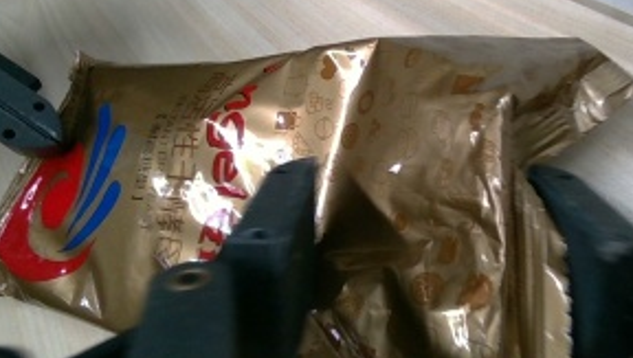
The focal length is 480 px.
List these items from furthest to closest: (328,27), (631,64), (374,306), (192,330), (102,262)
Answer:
(328,27), (102,262), (631,64), (374,306), (192,330)

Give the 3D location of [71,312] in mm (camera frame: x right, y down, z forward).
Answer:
(-69, 38, 145)

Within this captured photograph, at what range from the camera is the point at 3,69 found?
0.527ft

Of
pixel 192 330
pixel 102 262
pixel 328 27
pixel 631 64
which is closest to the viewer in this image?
pixel 192 330

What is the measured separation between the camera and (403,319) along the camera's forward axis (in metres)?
0.078

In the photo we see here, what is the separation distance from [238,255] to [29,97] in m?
0.121

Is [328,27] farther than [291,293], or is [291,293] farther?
[328,27]

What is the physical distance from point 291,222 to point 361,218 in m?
0.015

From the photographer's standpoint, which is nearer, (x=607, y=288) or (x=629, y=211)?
(x=607, y=288)

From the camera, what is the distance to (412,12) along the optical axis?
0.151m

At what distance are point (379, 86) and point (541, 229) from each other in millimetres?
38

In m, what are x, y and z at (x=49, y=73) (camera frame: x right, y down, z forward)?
(-0.127, -0.051, 0.242)

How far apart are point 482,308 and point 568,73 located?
0.047 m

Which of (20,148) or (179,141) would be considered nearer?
(179,141)

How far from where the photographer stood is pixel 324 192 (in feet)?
0.289

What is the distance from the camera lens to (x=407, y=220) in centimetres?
8.0

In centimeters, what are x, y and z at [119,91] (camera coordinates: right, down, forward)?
(-6.1, -2.8, 15.6)

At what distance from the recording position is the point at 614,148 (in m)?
0.102

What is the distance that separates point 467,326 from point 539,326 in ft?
0.035

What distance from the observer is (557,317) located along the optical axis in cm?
6.8

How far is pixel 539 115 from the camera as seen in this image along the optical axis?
8.3 cm

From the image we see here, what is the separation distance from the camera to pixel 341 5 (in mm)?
168
